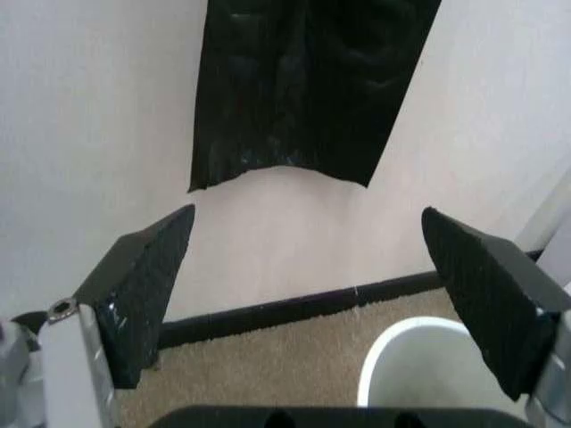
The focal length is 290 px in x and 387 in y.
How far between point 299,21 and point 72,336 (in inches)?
14.54

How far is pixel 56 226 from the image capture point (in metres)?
0.395

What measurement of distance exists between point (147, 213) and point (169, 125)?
11.1cm

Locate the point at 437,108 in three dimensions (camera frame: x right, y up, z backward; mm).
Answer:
(289, 153, -543)

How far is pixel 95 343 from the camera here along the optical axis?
0.070m

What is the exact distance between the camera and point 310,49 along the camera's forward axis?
0.388 meters

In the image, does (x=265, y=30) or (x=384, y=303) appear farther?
(x=384, y=303)

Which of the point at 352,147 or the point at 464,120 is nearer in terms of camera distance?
the point at 352,147

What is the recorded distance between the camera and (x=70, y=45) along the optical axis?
316 mm

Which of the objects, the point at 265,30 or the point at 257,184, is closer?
the point at 265,30

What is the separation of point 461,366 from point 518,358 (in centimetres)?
34.1

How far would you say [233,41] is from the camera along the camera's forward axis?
0.935 ft

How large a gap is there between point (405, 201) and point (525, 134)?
32.8 cm

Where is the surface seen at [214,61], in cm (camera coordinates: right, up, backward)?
(-6.9, 11.4, -28.4)

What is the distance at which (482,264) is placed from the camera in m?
0.091

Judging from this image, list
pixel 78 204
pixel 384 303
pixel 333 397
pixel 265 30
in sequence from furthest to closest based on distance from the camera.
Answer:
pixel 384 303
pixel 333 397
pixel 78 204
pixel 265 30

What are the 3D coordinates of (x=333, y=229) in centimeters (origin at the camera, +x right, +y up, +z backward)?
(10.0, -2.0, -59.0)

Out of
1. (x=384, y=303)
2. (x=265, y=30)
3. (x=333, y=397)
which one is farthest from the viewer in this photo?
(x=384, y=303)

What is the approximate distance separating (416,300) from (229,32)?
0.732 metres

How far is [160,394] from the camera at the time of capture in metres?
0.503

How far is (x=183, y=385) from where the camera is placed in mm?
521

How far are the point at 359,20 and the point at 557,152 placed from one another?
2.403 ft

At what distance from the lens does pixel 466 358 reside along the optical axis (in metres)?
0.355
